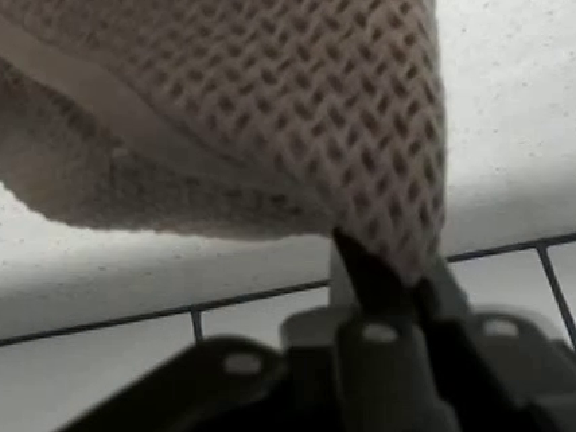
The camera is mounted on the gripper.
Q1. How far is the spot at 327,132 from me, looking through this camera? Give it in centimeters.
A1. 14.9 centimeters

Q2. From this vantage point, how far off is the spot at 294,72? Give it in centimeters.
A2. 15.1 centimeters

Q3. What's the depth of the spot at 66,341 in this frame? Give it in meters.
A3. 0.574 meters

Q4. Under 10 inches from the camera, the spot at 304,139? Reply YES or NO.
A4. YES

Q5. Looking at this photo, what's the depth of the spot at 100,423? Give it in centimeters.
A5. 10.8 centimeters

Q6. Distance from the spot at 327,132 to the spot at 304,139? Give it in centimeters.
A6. 0.4 centimeters

